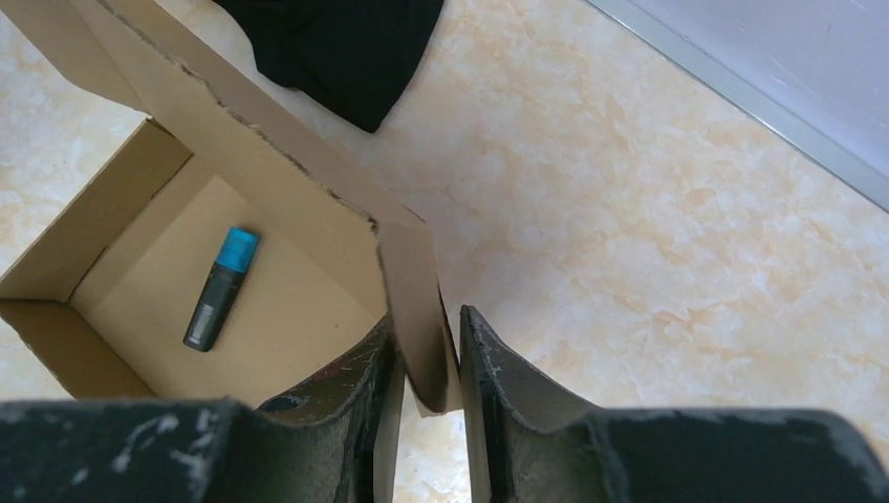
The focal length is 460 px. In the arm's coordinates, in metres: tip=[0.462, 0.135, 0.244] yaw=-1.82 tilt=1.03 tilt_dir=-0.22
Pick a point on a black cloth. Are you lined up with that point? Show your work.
Black cloth: at (338, 47)
Going straight down, the gripper lands at: (432, 317)
Offset right in the picture ≈ -0.099 m
Offset up in the picture ≈ 0.237 m
Picture right, in the arm's axes = (cos(yaw), sin(yaw)) = (cos(-1.82), sin(-1.82)) = (-0.247, -0.969)
Picture up, in the arm's axes = (-sin(yaw), cos(yaw)) = (0.969, -0.247)
Move = offset right * picture right + offset up * picture up = -0.099 * (-0.247, -0.969) + 0.237 * (0.969, -0.247) = (0.254, 0.037) m
Target = tip + move = (0.462, 0.135) + (0.254, 0.037) = (0.716, 0.172) m
Length of the move = sqrt(0.254^2 + 0.037^2) = 0.257 m
Lined up (within 0.02 m)? 0.257 >= 0.02, so no
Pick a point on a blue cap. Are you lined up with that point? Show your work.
Blue cap: at (239, 246)
Going straight down, the gripper lands at: (432, 317)
Offset right in the picture ≈ -0.175 m
Offset up in the picture ≈ 0.062 m
Picture right, in the arm's axes = (cos(yaw), sin(yaw)) = (cos(-1.82), sin(-1.82)) = (-0.247, -0.969)
Picture up, in the arm's axes = (-sin(yaw), cos(yaw)) = (0.969, -0.247)
Move = offset right * picture right + offset up * picture up = -0.175 * (-0.247, -0.969) + 0.062 * (0.969, -0.247) = (0.103, 0.154) m
Target = tip + move = (0.462, 0.135) + (0.103, 0.154) = (0.565, 0.289) m
Length of the move = sqrt(0.103^2 + 0.154^2) = 0.185 m
Lined up (within 0.02 m)? 0.185 >= 0.02, so no
